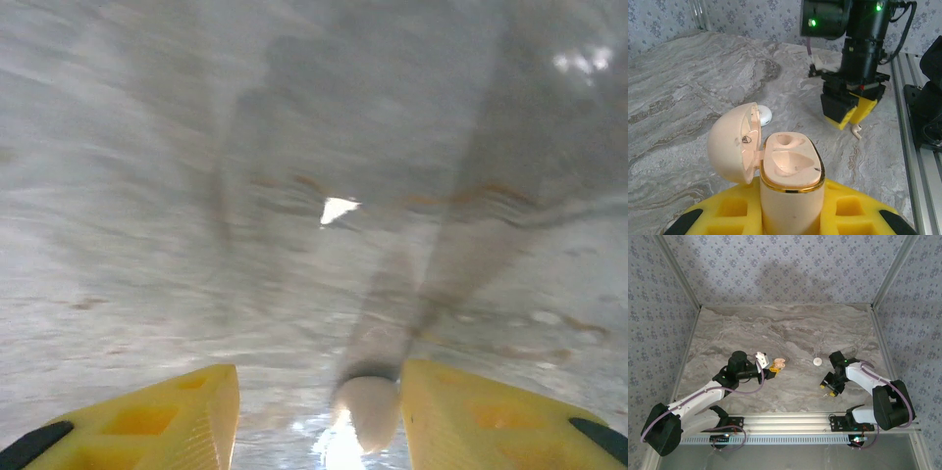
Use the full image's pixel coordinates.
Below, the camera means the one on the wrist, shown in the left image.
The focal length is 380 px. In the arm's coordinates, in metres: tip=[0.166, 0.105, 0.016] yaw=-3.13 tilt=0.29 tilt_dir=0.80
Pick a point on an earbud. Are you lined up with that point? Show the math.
Earbud: at (368, 406)
Where the gripper would land: (325, 350)
Gap right in the picture ≈ 0.012 m
Gap up in the picture ≈ -0.013 m
Picture right, in the arm's axes = (cos(yaw), sin(yaw)) = (cos(-3.13), sin(-3.13)) = (-1.000, -0.012)
Picture up, in the arm's axes = (-sin(yaw), cos(yaw)) = (0.012, -1.000)
Move = gap right · picture right + gap up · picture up = 0.012 · (-1.000, -0.012) + (-0.013) · (0.012, -1.000) = (-0.012, 0.013) m
New position = tip + move = (0.166, 0.105) + (-0.012, 0.013) = (0.154, 0.118) m
Distance to move = √((-0.012)² + 0.013²) = 0.018 m
Lined up (within 0.02 m)? 0.018 < 0.02, so yes
